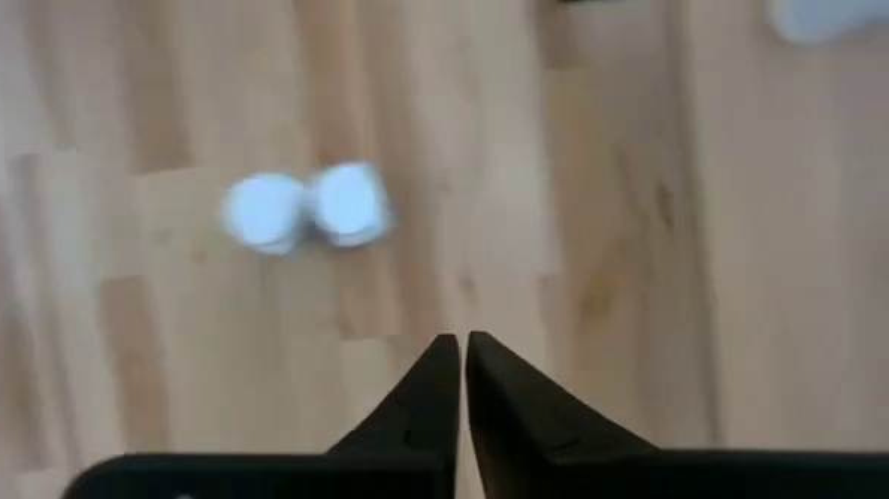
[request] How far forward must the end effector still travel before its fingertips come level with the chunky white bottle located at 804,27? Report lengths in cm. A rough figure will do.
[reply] 13
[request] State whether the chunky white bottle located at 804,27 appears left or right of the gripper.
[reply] right
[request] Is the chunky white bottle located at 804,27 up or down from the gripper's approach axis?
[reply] up
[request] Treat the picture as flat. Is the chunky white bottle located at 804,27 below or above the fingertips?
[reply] above
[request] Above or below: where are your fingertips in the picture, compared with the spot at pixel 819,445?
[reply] above
